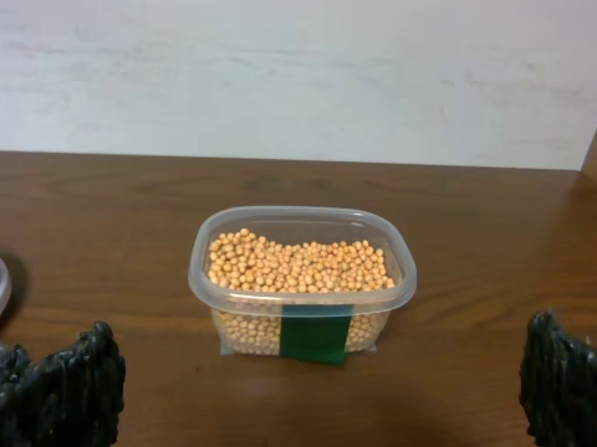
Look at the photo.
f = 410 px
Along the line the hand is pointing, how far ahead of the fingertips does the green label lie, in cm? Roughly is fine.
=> 15
